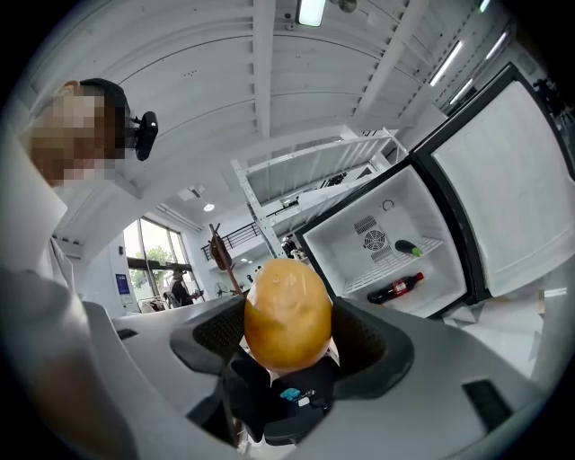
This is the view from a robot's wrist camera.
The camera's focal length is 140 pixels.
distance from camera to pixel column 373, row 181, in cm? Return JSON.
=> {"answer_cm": 32.1}
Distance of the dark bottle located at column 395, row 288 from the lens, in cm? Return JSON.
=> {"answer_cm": 42.0}
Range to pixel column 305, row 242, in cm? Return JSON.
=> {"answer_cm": 42.0}
